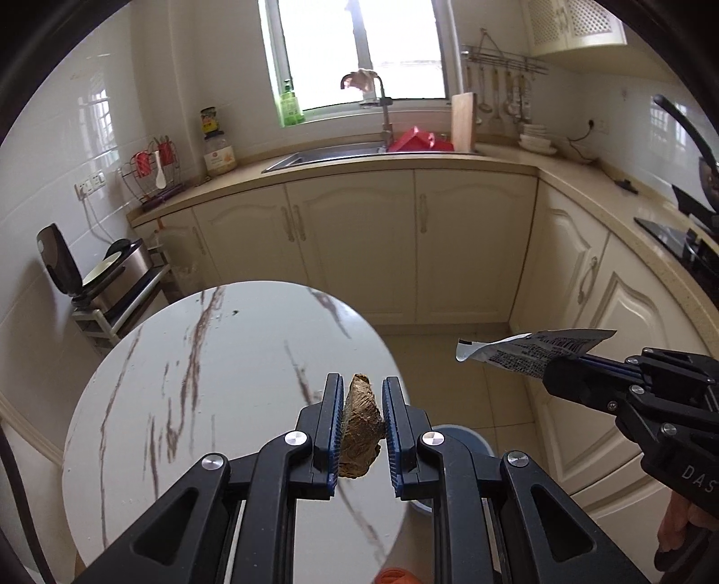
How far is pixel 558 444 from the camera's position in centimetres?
68.4

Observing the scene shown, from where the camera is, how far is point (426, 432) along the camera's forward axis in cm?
8.4

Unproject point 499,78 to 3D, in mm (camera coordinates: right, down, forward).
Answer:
(684, -1147, 965)

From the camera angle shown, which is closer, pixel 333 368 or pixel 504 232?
pixel 333 368

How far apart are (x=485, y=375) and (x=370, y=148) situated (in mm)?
1117

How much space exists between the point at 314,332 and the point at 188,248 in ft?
3.466

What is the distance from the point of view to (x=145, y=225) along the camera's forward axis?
1096 millimetres

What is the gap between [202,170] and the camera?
4.262ft

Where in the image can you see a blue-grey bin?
(468,443)

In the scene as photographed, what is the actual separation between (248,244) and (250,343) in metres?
0.822

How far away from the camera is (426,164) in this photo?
0.860 m

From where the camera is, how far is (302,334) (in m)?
0.441

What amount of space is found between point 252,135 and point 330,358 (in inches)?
57.45

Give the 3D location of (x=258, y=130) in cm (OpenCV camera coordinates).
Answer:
(-53.6, -97.1, 128.4)

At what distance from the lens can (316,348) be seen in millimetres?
416

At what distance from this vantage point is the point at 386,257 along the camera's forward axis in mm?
1115

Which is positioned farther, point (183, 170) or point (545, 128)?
point (183, 170)

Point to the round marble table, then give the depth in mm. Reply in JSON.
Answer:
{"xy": [180, 382], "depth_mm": 391}

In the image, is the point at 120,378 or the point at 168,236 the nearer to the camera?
the point at 120,378
